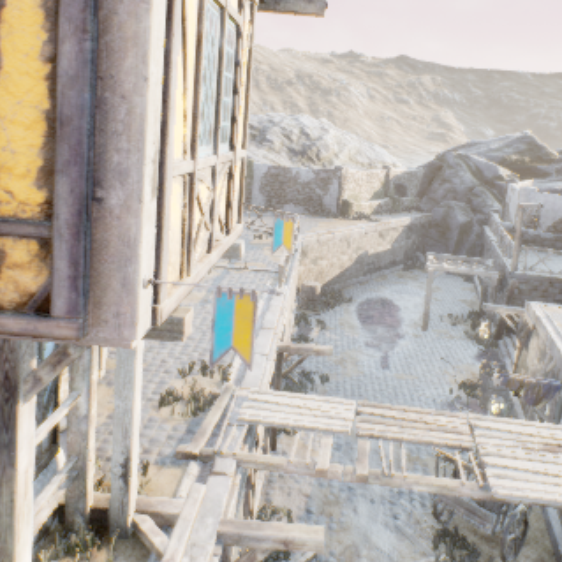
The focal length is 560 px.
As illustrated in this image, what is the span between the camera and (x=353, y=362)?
875 inches

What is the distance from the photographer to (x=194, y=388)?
1214cm

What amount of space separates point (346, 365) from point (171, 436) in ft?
40.3

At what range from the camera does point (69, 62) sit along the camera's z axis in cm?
322

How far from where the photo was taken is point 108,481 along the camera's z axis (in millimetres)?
9164

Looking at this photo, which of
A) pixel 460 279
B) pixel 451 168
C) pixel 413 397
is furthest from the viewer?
pixel 451 168

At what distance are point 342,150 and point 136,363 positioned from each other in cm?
4047

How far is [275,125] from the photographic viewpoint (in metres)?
45.4

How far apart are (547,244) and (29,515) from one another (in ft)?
97.2

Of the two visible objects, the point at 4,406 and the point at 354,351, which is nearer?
the point at 4,406

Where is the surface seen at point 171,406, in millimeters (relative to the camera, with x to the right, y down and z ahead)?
(-1932, 2164, 10988)

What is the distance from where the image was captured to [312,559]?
12.4 meters

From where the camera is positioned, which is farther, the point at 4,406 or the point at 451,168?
the point at 451,168

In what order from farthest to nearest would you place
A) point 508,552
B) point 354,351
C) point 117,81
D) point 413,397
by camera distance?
point 354,351 > point 413,397 > point 508,552 > point 117,81

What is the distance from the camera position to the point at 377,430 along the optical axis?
407 inches

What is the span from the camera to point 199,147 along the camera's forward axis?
4.73 meters

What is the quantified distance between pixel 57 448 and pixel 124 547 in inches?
58.9

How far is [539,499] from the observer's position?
8.63m

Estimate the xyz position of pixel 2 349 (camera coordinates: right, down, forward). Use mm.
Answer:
(-2029, 456, 4491)

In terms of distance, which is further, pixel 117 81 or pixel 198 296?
pixel 198 296

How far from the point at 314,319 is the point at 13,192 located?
23513mm

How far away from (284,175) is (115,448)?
29506 mm

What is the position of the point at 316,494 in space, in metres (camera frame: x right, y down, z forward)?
(0.93, 4.98, 14.55)
